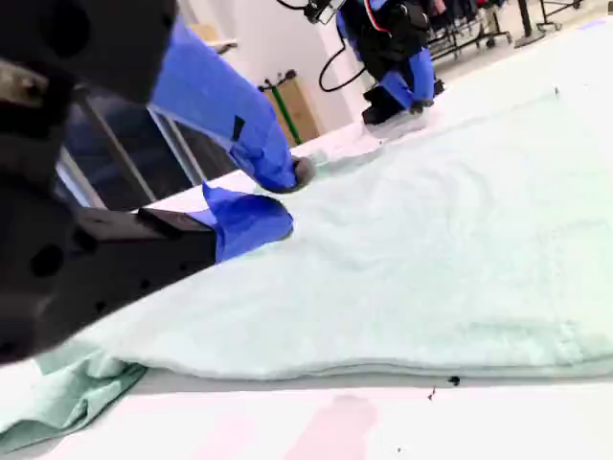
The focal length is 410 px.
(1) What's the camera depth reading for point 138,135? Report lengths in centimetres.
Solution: 164.3
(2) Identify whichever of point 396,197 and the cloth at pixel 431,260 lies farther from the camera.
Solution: point 396,197
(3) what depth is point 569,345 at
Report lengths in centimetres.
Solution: 10.1
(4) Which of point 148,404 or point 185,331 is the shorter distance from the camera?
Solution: point 148,404
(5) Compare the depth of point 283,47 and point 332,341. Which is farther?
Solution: point 283,47
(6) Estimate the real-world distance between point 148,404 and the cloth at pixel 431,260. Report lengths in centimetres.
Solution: 12.6
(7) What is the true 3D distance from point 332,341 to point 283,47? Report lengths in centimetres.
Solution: 170.1
